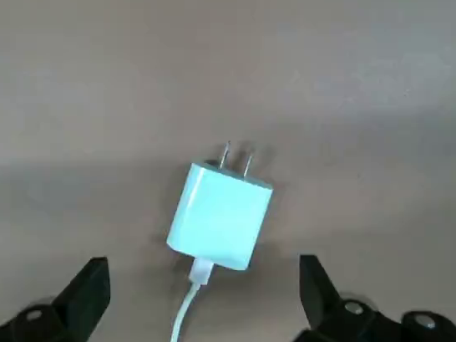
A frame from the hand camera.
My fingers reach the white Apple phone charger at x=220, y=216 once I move 0.2 inches right, 0.8 inches up and 0.0 inches back.
